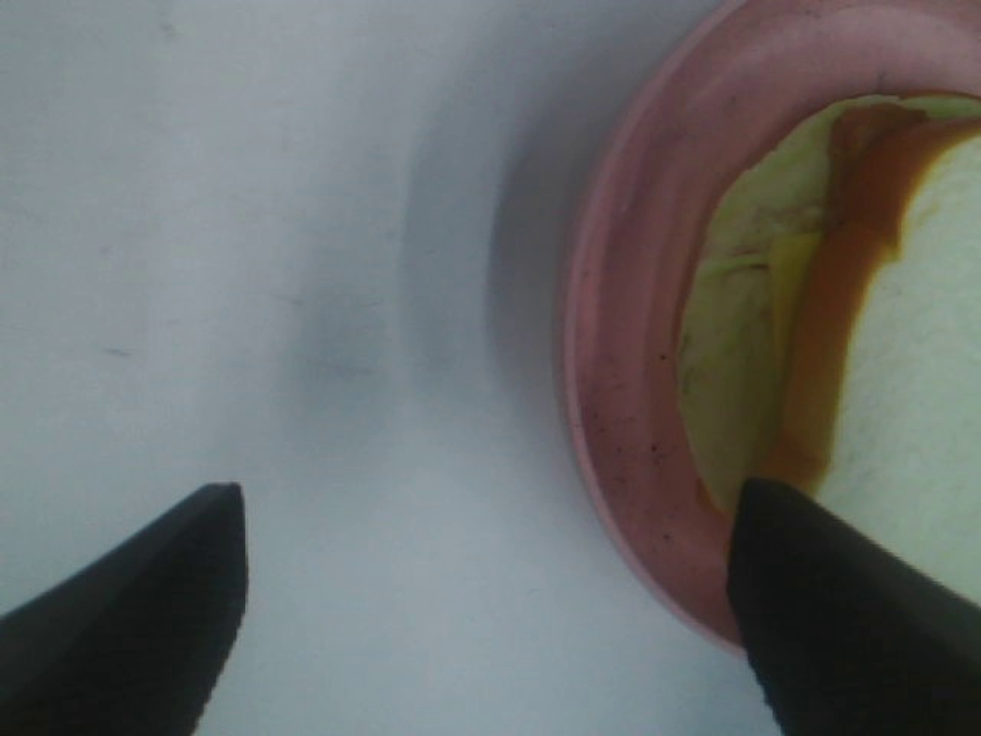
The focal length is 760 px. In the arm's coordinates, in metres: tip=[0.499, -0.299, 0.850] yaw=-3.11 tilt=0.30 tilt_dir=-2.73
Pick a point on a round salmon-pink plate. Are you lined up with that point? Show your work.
Round salmon-pink plate: at (613, 353)
Spot straight below the gripper: (385, 368)
Error right in the picture ≈ 0.063 m
Error up in the picture ≈ 0.003 m
Picture right, in the arm's axes = (cos(yaw), sin(yaw)) = (cos(-3.11), sin(-3.11)) = (-1.000, -0.032)
Picture up, in the arm's axes = (-sin(yaw), cos(yaw)) = (0.032, -1.000)
Move = error right × picture right + error up × picture up = 0.063 × (-1.000, -0.032) + 0.003 × (0.032, -1.000) = (-0.063, -0.005) m
New position = tip + move = (0.499, -0.299) + (-0.063, -0.005) = (0.436, -0.304) m
Distance to move = √((-0.063)² + (-0.005)²) = 0.063 m
Lined up (within 0.02 m)? 0.063 ≥ 0.02, so no
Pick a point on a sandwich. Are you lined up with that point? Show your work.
Sandwich: at (905, 353)
Spot straight below the gripper: (385, 368)
Error right in the picture ≈ 0.120 m
Error up in the picture ≈ 0.010 m
Picture right, in the arm's axes = (cos(yaw), sin(yaw)) = (cos(-3.11), sin(-3.11)) = (-1.000, -0.032)
Picture up, in the arm's axes = (-sin(yaw), cos(yaw)) = (0.032, -1.000)
Move = error right × picture right + error up × picture up = 0.120 × (-1.000, -0.032) + 0.010 × (0.032, -1.000) = (-0.120, -0.014) m
New position = tip + move = (0.499, -0.299) + (-0.120, -0.014) = (0.379, -0.313) m
Distance to move = √((-0.120)² + (-0.014)²) = 0.121 m
Lined up (within 0.02 m)? 0.121 ≥ 0.02, so no
